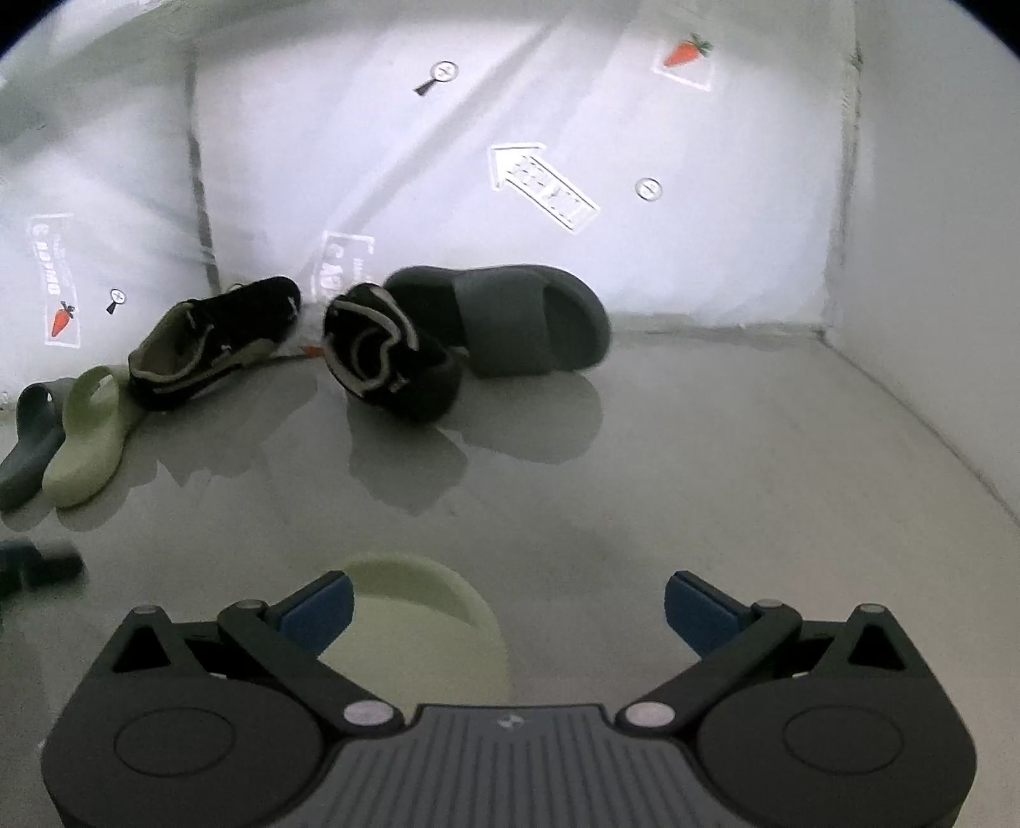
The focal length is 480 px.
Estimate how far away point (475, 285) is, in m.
0.438
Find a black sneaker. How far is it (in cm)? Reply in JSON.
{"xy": [199, 340], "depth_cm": 41.6}
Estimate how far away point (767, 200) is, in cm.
49.3
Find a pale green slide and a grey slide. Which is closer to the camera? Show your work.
Pale green slide: pixel (422, 639), depth ≈ 24.4 cm
Grey slide: pixel (522, 320), depth ≈ 43.1 cm
Depths: 24.4 < 43.1
Closer: pale green slide
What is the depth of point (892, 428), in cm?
42.5
